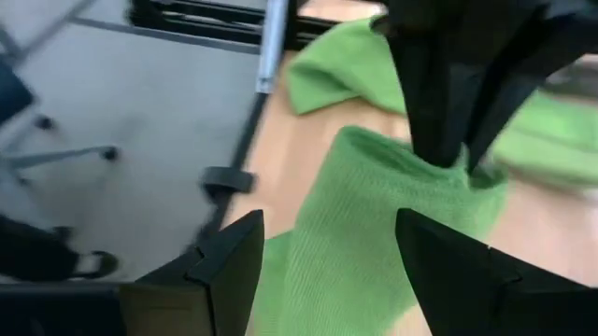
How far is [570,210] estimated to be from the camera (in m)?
0.37

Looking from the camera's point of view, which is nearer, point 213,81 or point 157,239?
point 157,239

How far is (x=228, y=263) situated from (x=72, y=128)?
165.2 centimetres

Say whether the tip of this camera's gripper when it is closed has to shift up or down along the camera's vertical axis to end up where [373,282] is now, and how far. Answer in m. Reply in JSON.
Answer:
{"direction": "down", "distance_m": 0.033}

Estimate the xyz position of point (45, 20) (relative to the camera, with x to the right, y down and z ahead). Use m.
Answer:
(-1.516, -0.889, 1.780)

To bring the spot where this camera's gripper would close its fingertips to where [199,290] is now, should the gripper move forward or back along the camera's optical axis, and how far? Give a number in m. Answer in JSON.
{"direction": "back", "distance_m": 0.054}

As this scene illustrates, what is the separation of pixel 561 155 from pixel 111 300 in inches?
19.00

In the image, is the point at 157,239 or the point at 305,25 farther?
the point at 157,239

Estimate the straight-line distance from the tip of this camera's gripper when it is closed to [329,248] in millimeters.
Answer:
33

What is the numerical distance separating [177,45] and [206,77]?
33.5 cm

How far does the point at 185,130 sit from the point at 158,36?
76.8 centimetres

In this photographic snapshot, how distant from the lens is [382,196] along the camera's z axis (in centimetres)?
11.9

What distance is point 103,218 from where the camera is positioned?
3.720ft

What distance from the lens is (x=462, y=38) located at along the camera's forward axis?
0.10 metres

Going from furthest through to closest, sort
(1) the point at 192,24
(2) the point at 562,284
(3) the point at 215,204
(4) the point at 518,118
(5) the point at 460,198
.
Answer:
(1) the point at 192,24, (4) the point at 518,118, (3) the point at 215,204, (5) the point at 460,198, (2) the point at 562,284

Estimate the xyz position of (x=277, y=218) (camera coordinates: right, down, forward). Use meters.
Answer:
(-0.026, 0.055, 0.340)

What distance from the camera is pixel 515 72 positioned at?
0.10 metres

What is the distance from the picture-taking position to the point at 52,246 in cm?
92.5

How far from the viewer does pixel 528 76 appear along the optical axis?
107mm

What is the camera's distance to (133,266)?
105.0cm

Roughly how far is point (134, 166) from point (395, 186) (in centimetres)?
137.3

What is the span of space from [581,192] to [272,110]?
0.42 meters

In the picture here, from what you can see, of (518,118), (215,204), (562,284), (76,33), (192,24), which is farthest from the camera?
(76,33)

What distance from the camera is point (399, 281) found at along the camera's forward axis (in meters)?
0.14

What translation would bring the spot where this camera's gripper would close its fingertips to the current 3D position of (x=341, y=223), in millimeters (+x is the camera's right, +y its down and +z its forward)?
(7, 5, 21)

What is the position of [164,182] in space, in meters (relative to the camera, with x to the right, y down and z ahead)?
(-0.561, 0.052, 1.243)

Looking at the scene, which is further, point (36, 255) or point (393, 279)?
point (36, 255)
